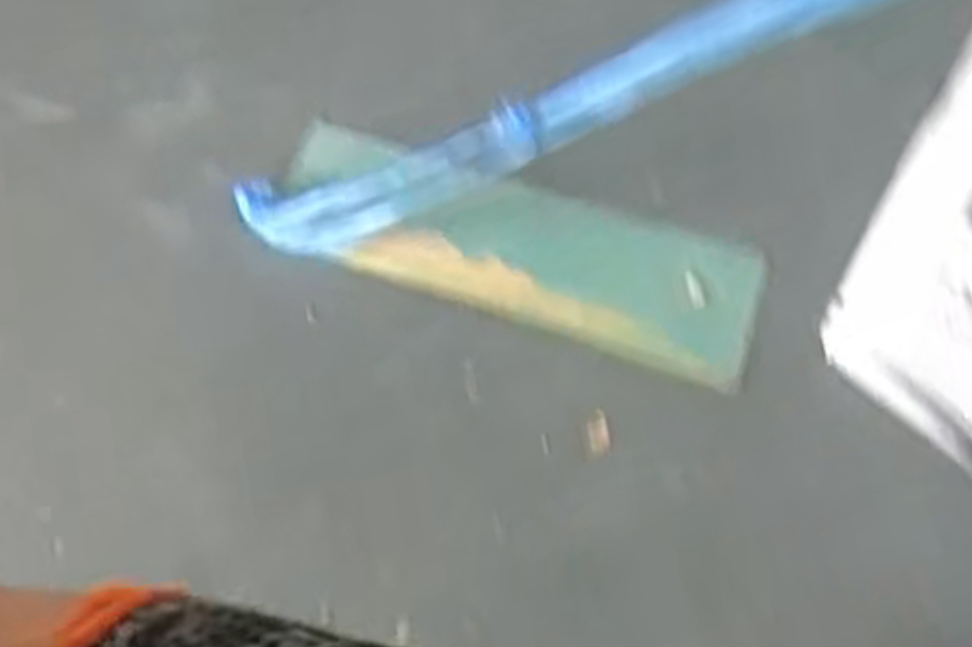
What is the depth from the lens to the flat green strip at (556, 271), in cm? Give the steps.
Opposite edges: (287, 182), (755, 322)
True size parallel to the image plane ~ 31.3 cm
Apparent size = sqrt((755 - 287)**2 + (322 - 182)**2) = 488 px
Focal length ~ 1470 px
Depth = focal length * true size / apparent size = 1470 * 31.3 / 488 = 94.3 cm
